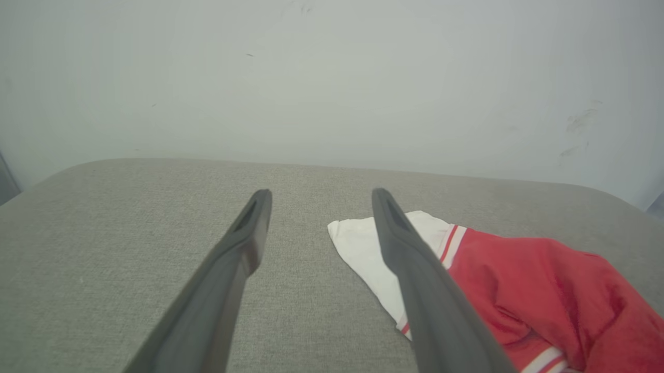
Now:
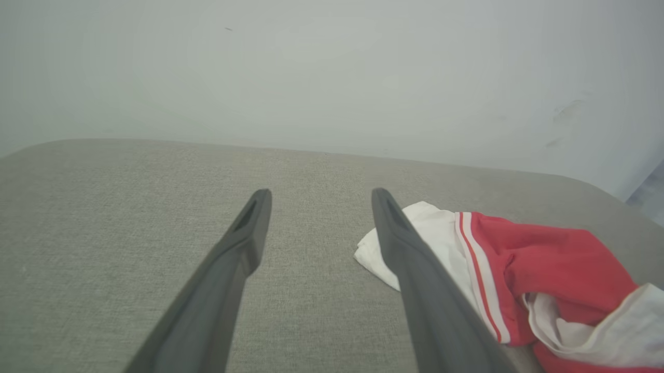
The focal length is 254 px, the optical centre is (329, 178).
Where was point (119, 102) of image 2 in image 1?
[149, 124]
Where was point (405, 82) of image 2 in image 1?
[417, 98]
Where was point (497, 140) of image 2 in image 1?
[510, 151]
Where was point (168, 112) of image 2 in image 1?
[194, 132]
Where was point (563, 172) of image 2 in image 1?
[579, 181]
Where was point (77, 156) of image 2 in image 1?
[117, 176]
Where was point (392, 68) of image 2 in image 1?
[404, 85]
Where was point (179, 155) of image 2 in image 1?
[208, 173]
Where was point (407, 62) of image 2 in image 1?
[418, 79]
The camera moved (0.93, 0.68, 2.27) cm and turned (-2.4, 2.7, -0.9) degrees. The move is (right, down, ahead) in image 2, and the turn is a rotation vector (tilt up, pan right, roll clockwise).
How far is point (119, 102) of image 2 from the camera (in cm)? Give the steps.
Same point in image 1: (149, 124)
Lens distortion: too large to triangulate
Depth by eye: about 51.6 cm
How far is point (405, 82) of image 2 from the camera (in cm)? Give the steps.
Same point in image 1: (417, 98)
Lens distortion: small
Without the rotation = (417, 98) rotated by (2.4, -2.7, 0.9) degrees = (406, 89)
Shift in y = 89 - 82 = 7 px, too small to triangulate
Depth by eye: about 56.0 cm
